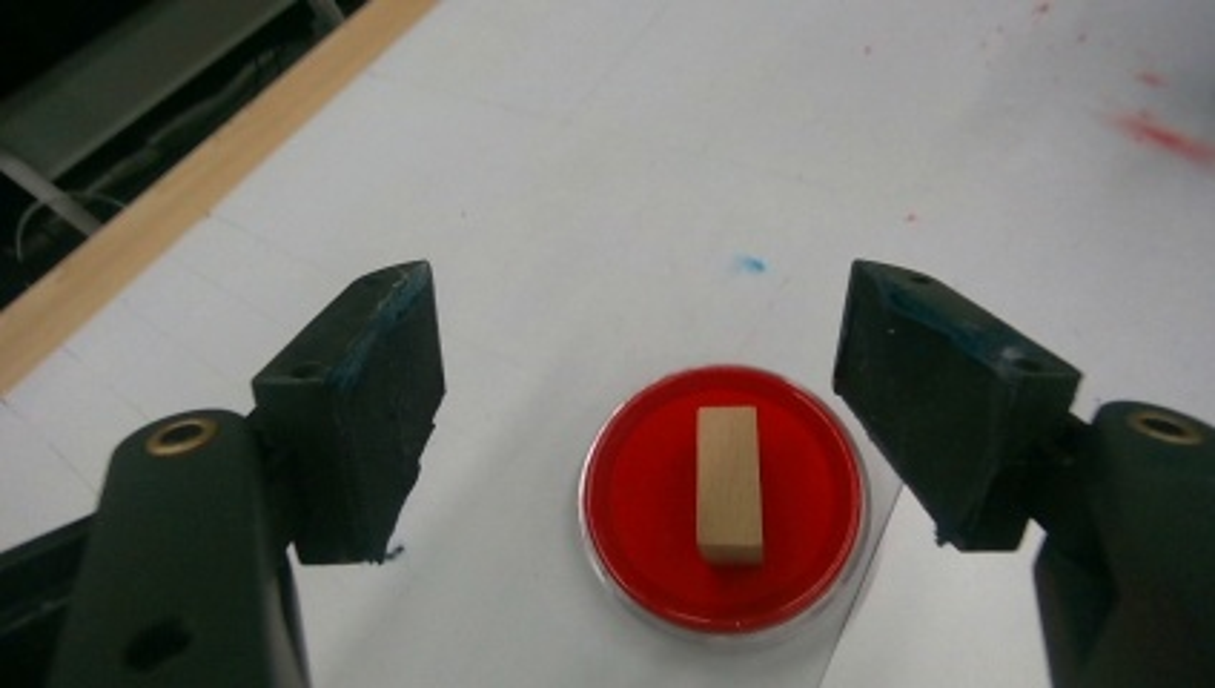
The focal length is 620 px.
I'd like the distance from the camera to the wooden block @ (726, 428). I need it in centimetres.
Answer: 16 centimetres
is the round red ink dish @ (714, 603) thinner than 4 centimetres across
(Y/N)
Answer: N
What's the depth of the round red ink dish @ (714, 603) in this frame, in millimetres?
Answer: 157 millimetres
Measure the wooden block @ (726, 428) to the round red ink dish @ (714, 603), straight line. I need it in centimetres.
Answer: 4 centimetres
